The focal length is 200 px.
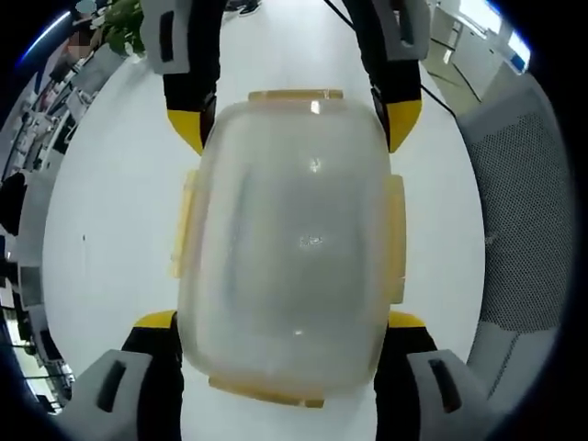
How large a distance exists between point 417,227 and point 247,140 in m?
0.156

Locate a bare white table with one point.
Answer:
[110,230]

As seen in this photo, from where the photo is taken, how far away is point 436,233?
13.8 centimetres

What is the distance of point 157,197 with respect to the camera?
185 millimetres

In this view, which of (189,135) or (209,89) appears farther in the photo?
(189,135)

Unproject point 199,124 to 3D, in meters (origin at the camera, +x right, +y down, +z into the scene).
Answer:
(-0.053, -0.058, 0.097)

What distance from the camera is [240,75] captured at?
8.41 inches

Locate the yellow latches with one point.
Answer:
(188, 230)

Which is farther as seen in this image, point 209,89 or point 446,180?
point 446,180

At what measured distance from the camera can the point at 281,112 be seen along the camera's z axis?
0.418ft

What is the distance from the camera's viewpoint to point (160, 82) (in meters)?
0.259

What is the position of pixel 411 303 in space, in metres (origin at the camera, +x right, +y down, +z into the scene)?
(0.104, 0.069, 0.130)

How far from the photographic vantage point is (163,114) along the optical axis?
0.222 metres

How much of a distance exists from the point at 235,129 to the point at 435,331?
9.62 inches

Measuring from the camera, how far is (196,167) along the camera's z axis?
0.605 feet

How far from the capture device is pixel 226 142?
0.419ft

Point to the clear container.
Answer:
[294, 248]

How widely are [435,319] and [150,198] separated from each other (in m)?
0.326

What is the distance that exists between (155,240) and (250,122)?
0.506 ft

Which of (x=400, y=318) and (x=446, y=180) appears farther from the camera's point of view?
(x=446, y=180)
